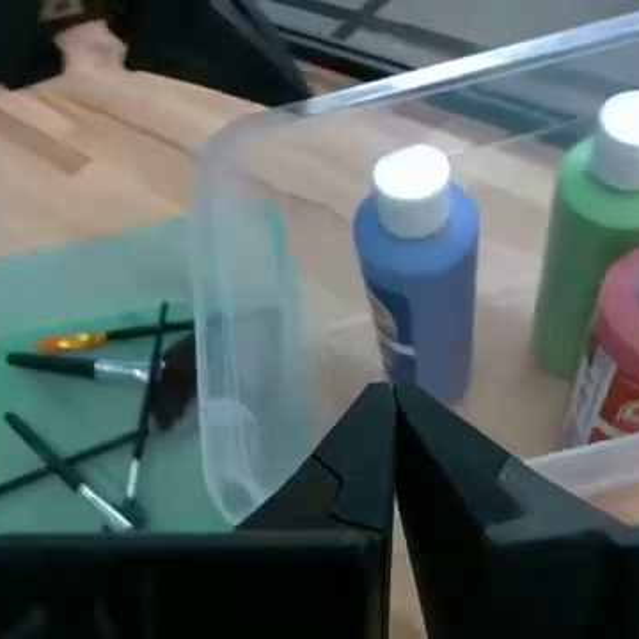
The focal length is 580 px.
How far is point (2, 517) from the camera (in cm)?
33.9
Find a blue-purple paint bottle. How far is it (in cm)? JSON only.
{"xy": [418, 219], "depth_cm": 20.4}
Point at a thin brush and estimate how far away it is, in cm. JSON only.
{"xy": [71, 478], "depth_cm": 34.0}
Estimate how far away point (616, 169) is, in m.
0.206
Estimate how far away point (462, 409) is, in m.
0.328
